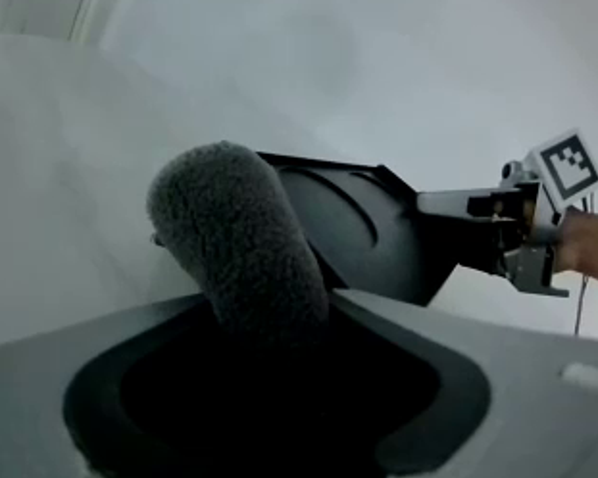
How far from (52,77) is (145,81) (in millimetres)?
151

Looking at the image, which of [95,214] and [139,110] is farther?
[139,110]

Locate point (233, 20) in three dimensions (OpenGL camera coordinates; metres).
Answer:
(-0.129, 0.429, -0.454)

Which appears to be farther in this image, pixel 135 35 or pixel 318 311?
pixel 135 35

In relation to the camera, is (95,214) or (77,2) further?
(77,2)

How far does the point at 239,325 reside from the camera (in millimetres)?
97

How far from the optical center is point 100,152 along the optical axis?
0.705ft

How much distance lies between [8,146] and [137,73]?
28.4cm

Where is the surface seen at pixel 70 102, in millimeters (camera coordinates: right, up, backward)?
(-241, 128, -226)

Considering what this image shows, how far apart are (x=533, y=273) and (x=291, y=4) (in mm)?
582

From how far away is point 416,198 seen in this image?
30.7 centimetres

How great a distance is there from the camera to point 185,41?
476mm

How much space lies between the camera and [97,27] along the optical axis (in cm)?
44.4

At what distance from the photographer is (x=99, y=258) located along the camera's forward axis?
0.16 metres

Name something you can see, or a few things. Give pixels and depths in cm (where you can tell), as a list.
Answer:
- box (362,225)
- dark grey fuzzy cloth (239,237): 9.1 cm

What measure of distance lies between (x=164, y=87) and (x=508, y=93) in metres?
0.73

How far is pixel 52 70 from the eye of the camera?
237 mm

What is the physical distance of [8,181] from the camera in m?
0.14
